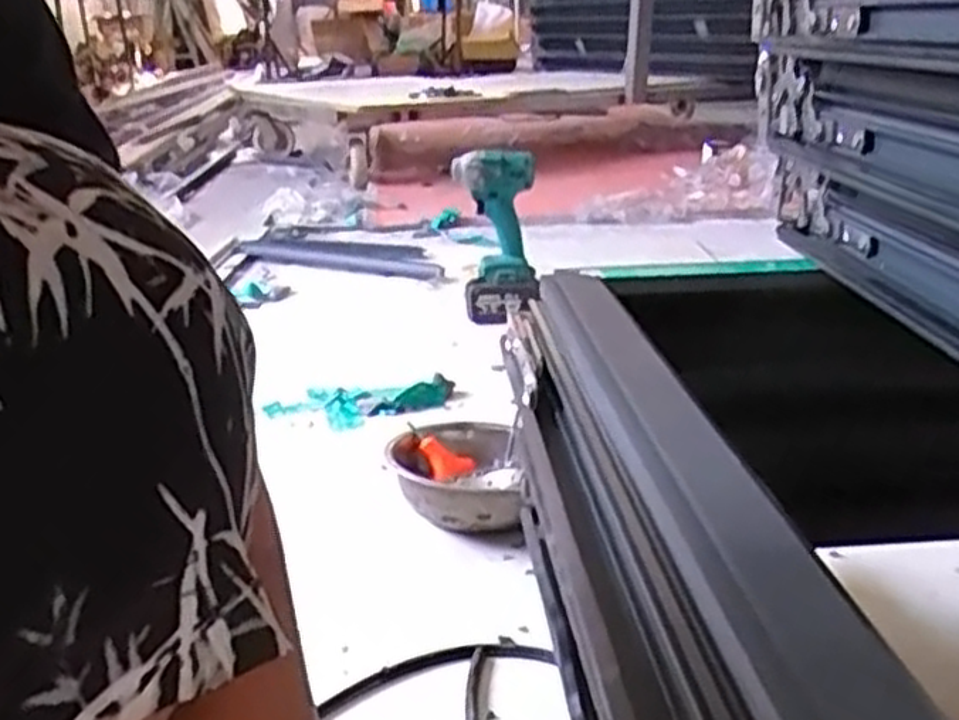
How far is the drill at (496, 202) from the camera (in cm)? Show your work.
Endpoints: (492, 149), (496, 324)
Real span ≈ 27.1 cm
Span in pixels = √((496 − 492)² + (324 − 149)²) = 175 px
Focal length ≈ 970 px
Distance = focal length × real span ÷ span in pixels = 970 × 27.1 ÷ 175 = 150.2 cm
